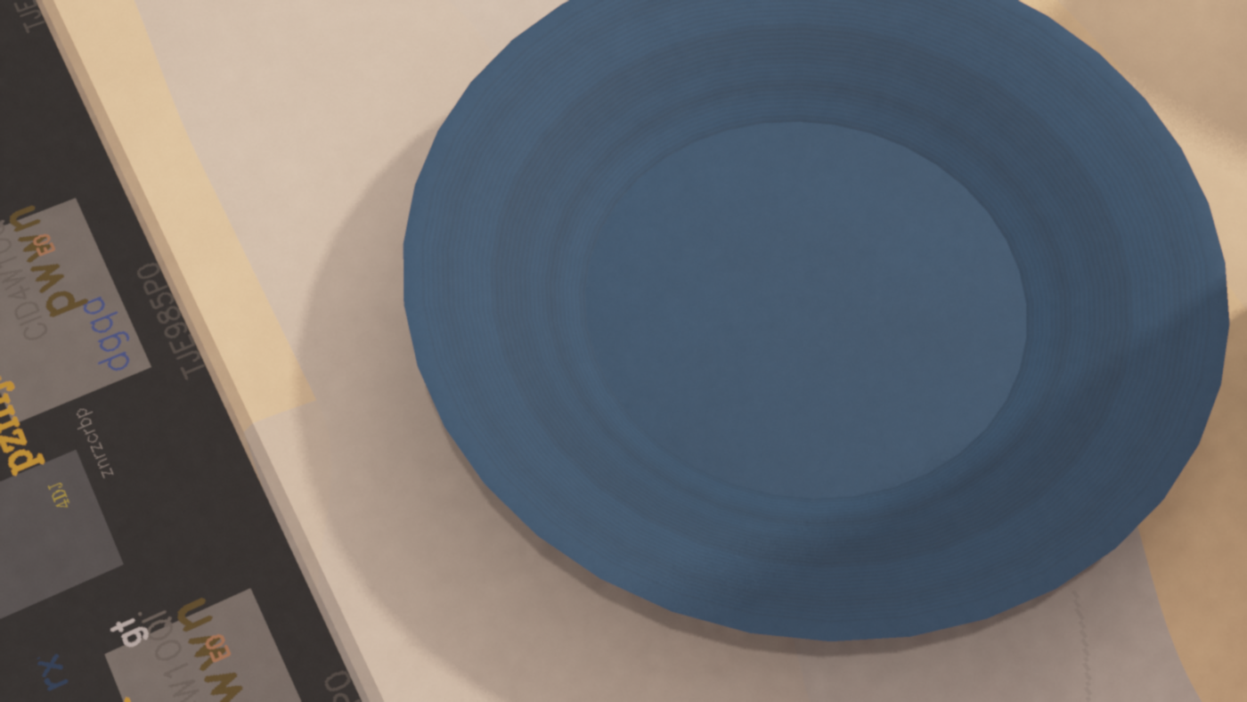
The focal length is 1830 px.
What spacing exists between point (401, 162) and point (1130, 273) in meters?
0.136

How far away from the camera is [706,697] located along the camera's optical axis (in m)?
0.295

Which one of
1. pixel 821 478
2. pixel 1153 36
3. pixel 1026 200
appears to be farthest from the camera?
pixel 1153 36

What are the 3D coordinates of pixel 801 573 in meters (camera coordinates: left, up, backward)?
(-0.028, -0.035, -0.291)

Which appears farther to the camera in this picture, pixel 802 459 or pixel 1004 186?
pixel 1004 186

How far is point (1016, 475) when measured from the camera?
0.305 meters

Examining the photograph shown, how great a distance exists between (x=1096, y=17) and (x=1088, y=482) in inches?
4.49

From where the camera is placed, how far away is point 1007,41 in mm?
343

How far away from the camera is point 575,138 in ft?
1.108

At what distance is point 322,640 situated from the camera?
1.054m

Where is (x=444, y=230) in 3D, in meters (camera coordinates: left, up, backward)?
(0.031, 0.021, -0.319)

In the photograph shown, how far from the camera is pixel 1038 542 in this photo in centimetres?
29.2

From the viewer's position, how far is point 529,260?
0.325 metres

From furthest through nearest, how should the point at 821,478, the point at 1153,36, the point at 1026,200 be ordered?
the point at 1153,36
the point at 1026,200
the point at 821,478

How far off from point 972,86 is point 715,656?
12.0 cm

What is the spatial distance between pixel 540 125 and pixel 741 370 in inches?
2.33

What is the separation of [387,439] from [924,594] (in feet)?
0.316

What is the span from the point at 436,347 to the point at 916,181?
0.099 m

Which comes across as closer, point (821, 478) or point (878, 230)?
point (821, 478)

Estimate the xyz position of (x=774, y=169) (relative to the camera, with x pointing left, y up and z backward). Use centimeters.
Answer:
(-2.8, 3.4, -34.3)

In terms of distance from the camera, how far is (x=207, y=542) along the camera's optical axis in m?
1.084

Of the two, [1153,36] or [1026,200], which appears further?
[1153,36]

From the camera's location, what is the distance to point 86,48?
36.0 centimetres
